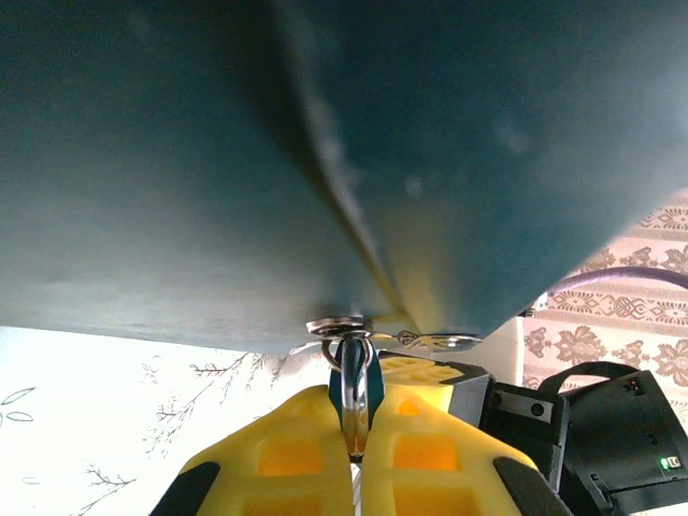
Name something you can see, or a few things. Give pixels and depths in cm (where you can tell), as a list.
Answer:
- padlock (355, 376): 8.5 cm
- metal hasp (342, 324)

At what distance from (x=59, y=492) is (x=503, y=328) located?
20.1 centimetres

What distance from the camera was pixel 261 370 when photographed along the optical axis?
0.712 ft

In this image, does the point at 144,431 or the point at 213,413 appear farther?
the point at 213,413

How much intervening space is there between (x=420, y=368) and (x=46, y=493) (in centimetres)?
13.7

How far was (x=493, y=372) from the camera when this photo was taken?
8.86 inches

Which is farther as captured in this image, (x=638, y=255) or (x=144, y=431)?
(x=638, y=255)

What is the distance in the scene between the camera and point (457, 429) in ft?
0.24

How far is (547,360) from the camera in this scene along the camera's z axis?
2.120 feet

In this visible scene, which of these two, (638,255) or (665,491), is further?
(638,255)

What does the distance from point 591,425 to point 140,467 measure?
8.91 inches

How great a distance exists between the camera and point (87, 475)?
0.11 metres

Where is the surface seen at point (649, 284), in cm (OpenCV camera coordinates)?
(45.4, 3.8, 62.2)

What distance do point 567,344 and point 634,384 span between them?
1.500ft

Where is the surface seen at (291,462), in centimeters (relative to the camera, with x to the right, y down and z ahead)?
(-0.9, 3.4, 7.0)

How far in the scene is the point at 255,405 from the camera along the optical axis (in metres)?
0.21

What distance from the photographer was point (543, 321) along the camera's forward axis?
0.65 m

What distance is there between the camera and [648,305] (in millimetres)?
621
